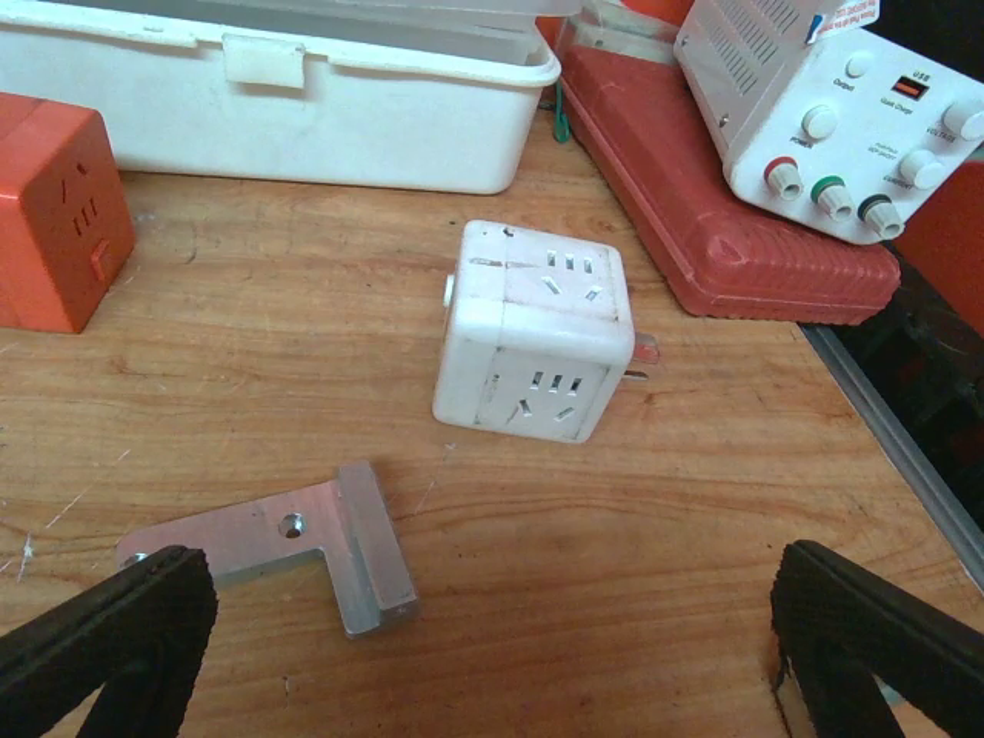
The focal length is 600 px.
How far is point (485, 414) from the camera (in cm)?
20.6
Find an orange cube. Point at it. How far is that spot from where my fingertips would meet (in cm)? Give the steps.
Where the fingertips would meet: pixel (492, 572), depth ≈ 9.6 cm
Orange cube: pixel (66, 229), depth ≈ 19.5 cm
Forward = object depth - fingertip depth = 19.5 - 9.6 = 9.9 cm
Right of the fingertips ≈ -14.0 cm
Down from the fingertips ≈ -7.8 cm
Total distance = √(forward² + right² + down²) = √(9.9² + (-14.0)² + (-7.8)²) = 18.8 cm
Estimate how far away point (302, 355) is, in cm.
22.6
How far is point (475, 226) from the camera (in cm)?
20.6
